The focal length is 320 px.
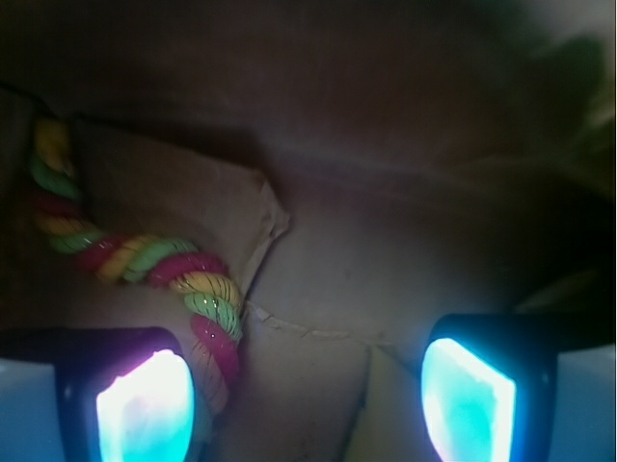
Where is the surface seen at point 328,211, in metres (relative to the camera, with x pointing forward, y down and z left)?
(0.144, -0.011, -0.016)

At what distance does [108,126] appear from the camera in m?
0.143

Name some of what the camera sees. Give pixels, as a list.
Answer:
- rope [145, 260]

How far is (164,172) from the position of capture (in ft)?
0.476

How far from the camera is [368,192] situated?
145 mm

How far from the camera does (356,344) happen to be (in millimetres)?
135

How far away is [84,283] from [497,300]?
7.36 inches

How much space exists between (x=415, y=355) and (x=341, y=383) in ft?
0.110

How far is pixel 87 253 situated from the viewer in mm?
127

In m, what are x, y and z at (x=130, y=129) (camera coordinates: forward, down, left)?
(0.143, -0.049, 0.075)

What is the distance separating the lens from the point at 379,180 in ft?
0.473

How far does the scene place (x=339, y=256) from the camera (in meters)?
0.141

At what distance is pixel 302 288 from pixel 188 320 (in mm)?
52

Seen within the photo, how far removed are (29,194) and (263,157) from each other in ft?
0.337

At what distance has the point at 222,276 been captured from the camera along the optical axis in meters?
0.130
